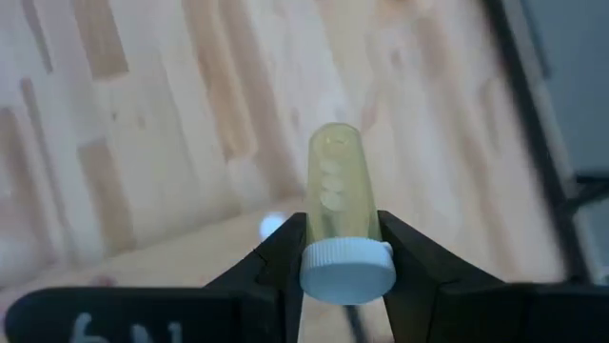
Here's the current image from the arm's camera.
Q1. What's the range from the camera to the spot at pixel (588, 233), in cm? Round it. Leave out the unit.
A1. 43

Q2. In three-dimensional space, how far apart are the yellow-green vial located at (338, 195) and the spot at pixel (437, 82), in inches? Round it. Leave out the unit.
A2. 15

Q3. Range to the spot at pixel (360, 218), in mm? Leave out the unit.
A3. 92

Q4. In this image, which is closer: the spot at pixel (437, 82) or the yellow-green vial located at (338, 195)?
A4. yellow-green vial located at (338, 195)

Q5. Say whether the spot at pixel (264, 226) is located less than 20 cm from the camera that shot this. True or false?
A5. false

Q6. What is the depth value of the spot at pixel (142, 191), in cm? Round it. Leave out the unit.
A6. 39

